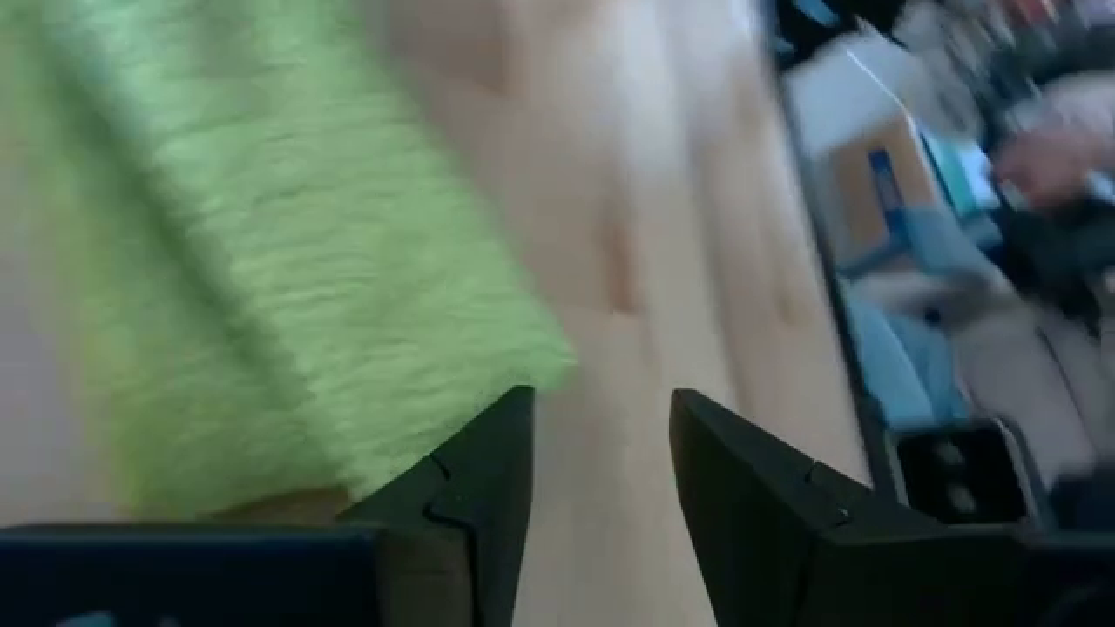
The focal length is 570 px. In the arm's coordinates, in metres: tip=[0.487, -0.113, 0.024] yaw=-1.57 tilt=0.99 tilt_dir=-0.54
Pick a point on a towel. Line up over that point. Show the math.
Towel: at (263, 296)
Spot straight below the gripper: (512, 449)
Error right in the image ≈ -0.062 m
Error up in the image ≈ 0.016 m
Image right, in the arm's axes = (cos(yaw), sin(yaw)) = (cos(-1.57), sin(-1.57)) = (0.001, -1.000)
Image up, in the arm's axes = (-sin(yaw), cos(yaw)) = (1.000, 0.001)
Move = error right · image right + error up · image up = -0.062 · (0.001, -1.000) + 0.016 · (1.000, 0.001) = (0.016, 0.062) m
Goal = tip + move = (0.487, -0.113) + (0.016, 0.062) = (0.503, -0.051) m
Length of the move = √(0.016² + 0.062²) = 0.064 m
Lined up to begin with (within 0.02 m)? 0.064 ≥ 0.02, so no
